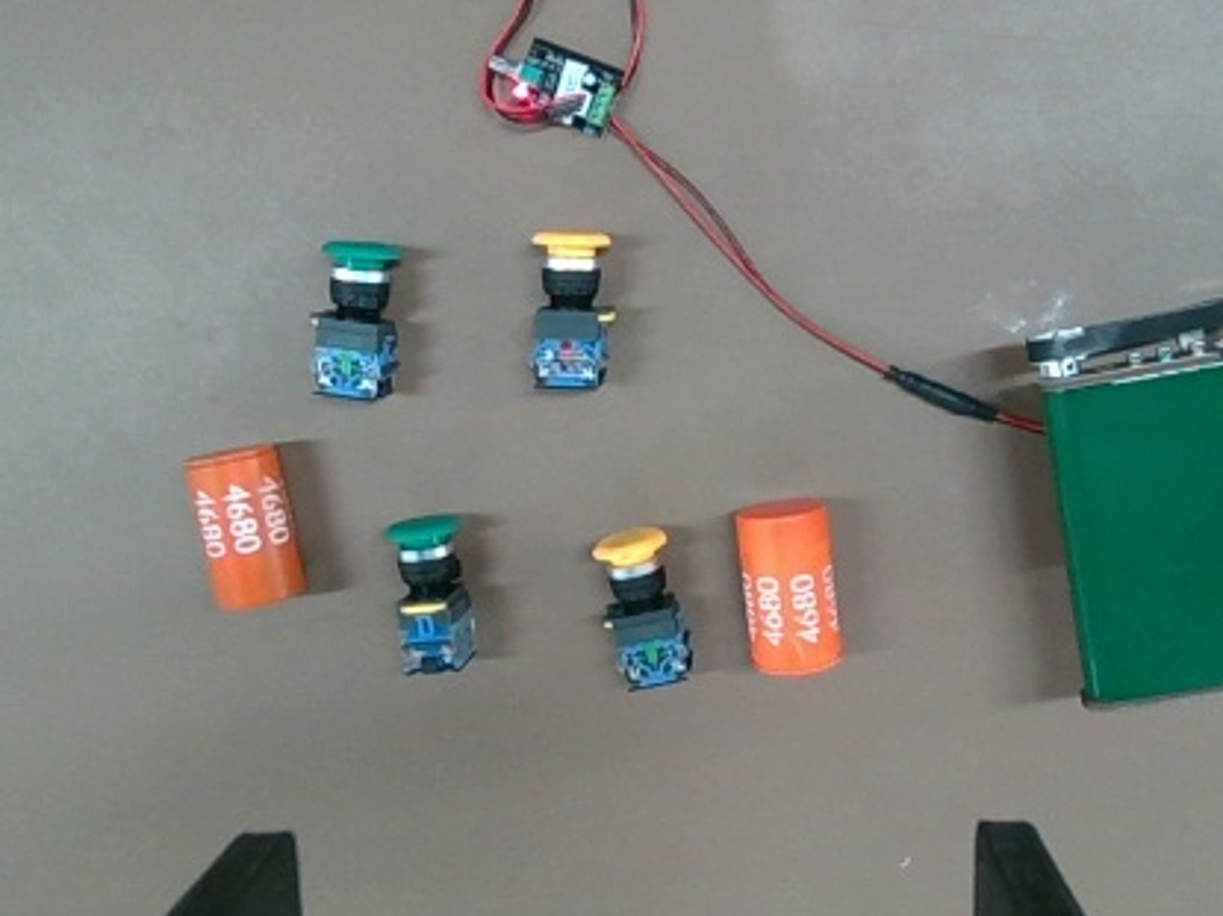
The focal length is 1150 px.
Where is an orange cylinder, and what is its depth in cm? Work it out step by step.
Pixel: (240, 490)
Endpoints: (229, 452), (264, 604)
Size in pixels = √((264 − 229)² + (604 − 452)²) = 156 px
Actual size ≈ 8.0 cm
Depth = focal length × actual size / size in pixels = 1150 × 8.0 / 156 = 59.0 cm
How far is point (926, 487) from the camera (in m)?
0.597
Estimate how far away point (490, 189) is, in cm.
58.9
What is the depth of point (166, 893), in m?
0.646
